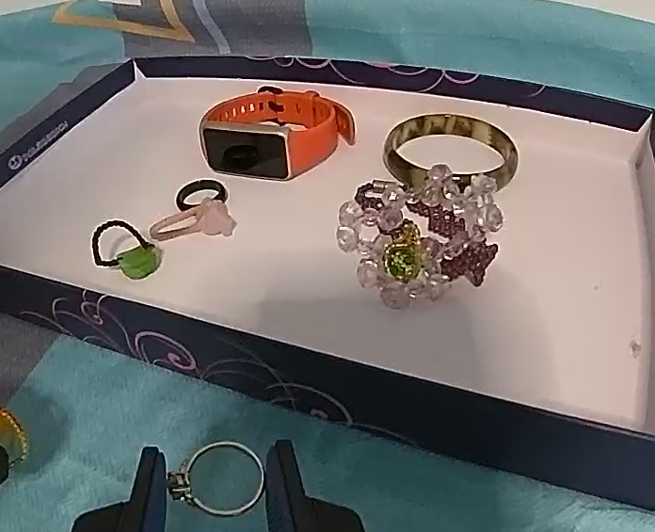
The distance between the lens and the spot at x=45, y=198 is 269 mm.
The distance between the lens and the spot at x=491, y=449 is 143 mm.
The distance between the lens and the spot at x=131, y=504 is 91 mm.
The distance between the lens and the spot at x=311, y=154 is 260 mm.
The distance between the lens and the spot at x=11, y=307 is 200 mm.
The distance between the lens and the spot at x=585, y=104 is 254 mm.
